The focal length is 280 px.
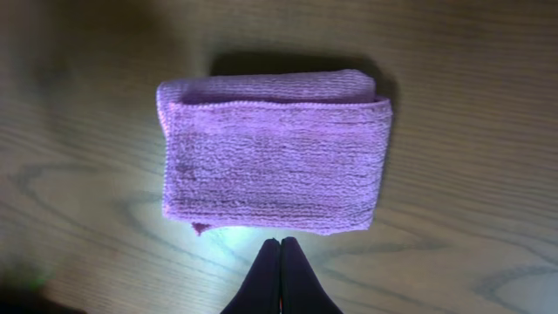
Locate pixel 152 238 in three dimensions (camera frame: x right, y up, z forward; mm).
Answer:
(-122, -82, 277)

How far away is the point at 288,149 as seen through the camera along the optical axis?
7.21 inches

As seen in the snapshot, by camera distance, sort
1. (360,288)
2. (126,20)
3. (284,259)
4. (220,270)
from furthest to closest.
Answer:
(220,270), (360,288), (126,20), (284,259)

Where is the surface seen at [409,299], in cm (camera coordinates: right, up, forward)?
(11.8, -12.8, 25.0)

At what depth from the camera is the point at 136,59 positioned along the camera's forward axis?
226 millimetres

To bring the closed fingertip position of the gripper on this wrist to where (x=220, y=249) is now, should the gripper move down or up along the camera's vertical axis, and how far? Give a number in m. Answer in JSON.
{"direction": "down", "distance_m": 0.053}

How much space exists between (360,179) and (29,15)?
0.291 m

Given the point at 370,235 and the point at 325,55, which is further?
the point at 370,235

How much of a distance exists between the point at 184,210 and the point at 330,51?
15.0 centimetres

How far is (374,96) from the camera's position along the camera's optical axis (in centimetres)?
18.7

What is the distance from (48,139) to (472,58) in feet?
1.172

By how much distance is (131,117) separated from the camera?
0.793ft

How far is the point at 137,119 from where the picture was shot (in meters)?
0.241

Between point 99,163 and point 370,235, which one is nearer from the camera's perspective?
point 370,235

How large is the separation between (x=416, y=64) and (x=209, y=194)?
0.166 meters

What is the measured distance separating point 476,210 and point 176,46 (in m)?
0.265

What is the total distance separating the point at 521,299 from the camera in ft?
0.762

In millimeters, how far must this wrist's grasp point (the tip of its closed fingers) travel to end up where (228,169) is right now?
98

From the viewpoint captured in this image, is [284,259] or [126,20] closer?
[284,259]

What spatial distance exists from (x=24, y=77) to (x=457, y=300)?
1.394 feet

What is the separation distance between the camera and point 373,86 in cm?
18.6

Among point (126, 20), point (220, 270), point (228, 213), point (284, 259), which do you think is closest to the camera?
point (284, 259)

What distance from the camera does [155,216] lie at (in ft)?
0.881

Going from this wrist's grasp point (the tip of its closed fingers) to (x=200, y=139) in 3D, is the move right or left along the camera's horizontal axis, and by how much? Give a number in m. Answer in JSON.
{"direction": "left", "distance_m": 0.048}

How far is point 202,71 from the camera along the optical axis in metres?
0.220

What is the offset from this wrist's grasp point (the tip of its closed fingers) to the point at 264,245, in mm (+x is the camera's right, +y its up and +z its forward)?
(-3, 7, -8)

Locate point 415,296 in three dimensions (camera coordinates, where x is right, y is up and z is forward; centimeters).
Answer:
(12.3, -12.4, 24.8)
